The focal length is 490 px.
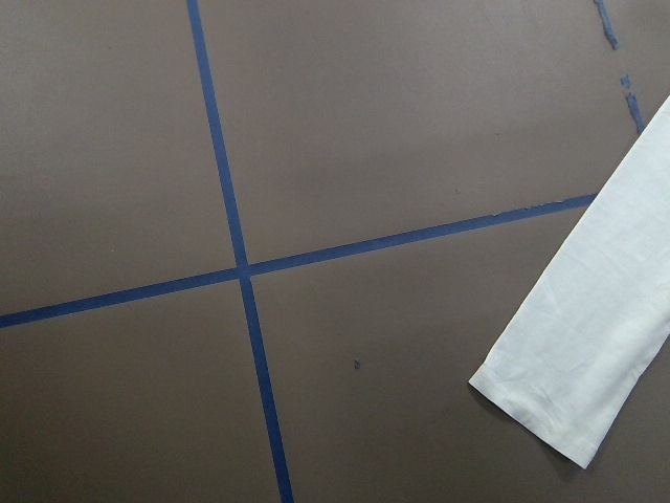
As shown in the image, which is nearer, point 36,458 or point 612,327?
point 36,458

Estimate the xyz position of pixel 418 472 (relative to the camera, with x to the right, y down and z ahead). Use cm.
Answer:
(6.8, 18.0, 40.2)

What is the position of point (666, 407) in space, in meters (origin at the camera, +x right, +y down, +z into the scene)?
(0.291, 0.134, 0.426)

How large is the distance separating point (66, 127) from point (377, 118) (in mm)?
279

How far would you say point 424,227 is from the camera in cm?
43.9

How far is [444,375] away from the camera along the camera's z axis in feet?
1.371

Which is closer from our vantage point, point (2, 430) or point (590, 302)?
point (2, 430)

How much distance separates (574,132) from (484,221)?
129mm

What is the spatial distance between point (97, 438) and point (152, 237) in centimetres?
16.8

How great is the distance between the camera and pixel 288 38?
1.514ft

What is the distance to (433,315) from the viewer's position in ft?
1.398

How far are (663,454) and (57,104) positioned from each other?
616 millimetres

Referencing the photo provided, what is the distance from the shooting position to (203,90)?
0.447 metres

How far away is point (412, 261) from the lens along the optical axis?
0.433 m

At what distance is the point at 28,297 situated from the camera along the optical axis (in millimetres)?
405

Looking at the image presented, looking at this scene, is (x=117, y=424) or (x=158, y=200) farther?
(x=158, y=200)

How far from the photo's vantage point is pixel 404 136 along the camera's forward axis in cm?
45.3

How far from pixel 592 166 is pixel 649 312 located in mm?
144

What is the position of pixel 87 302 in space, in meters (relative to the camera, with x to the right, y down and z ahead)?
(-0.208, 0.040, 0.408)

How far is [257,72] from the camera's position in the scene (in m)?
0.454

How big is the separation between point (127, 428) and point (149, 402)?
2.5 cm
